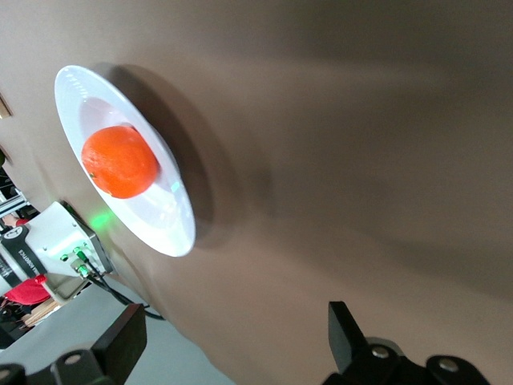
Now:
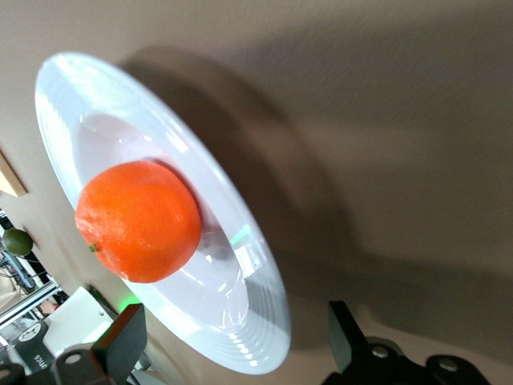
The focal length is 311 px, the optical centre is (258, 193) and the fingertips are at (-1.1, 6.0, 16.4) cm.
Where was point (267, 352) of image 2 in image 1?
[185, 242]
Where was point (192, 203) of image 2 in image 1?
[151, 157]
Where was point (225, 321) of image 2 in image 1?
[166, 226]
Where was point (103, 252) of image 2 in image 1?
[98, 178]
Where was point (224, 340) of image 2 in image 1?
[164, 238]
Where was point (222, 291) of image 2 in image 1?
[165, 209]
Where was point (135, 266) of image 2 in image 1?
[116, 188]
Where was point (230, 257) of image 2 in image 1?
[170, 190]
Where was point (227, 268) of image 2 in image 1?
[169, 195]
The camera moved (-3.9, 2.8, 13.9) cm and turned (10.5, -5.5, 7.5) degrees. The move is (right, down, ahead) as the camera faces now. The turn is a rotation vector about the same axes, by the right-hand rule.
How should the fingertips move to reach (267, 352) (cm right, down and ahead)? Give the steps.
In image 1: (185, 242)
Lens distortion: small
Corrected for the turn = (185, 242) rotated by (-10.5, 5.5, -7.5) degrees = (224, 309)
Parallax in x = 224 − 267 = -43 px
Pixels from centre = 224 − 258 = -34 px
Depth = (focal length × move right − pixels from centre × move ahead) ÷ parallax = (311 × (-3.9) − (-34) × 13.9) ÷ (-43) = (-1212.9 − (-472.6)) ÷ (-43) = -740.3 ÷ (-43) = 17.2 cm
Right of the camera = (x − centre x) × depth ÷ focal length = (267 − 258) × 17.2 ÷ 311 = 0.5 cm
Down from the camera = (y − centre y) × depth ÷ focal length = (352 − 193) × 17.2 ÷ 311 = 8.8 cm
From the fingertips = (right, down, depth) − fingertips = (0.5, 8.8, 17.2) − (-1.1, 6.0, 16.4) = (1.6, 2.8, 0.8) cm
If I closed now, would that point be between the fingertips? no
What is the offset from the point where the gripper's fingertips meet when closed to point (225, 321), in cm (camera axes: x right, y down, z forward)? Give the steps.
In image 1: (166, 226)
Lens distortion: small
Corrected for the turn = (166, 226) rotated by (-10.5, 5.5, -7.5) degrees = (204, 294)
Parallax in y = 294 − 321 = -27 px
Pixels from centre = 294 − 193 = 101 px
Depth = (focal length × move down − pixels from centre × move ahead) ÷ parallax = (311 × 2.8 − 101 × 13.9) ÷ (-27) = (870.8 − 1403.9) ÷ (-27) = -533.1 ÷ (-27) = 19.7 cm
Right of the camera = (x − centre x) × depth ÷ focal length = (225 − 258) × 19.7 ÷ 311 = -2.1 cm
Down from the camera = (y − centre y) × depth ÷ focal length = (321 − 193) × 19.7 ÷ 311 = 8.1 cm
From the fingertips = (right, down, depth) − fingertips = (-2.1, 8.1, 19.7) − (-1.1, 6.0, 16.4) = (-1.0, 2.1, 3.3) cm
If I closed now, would that point be between the fingertips? no
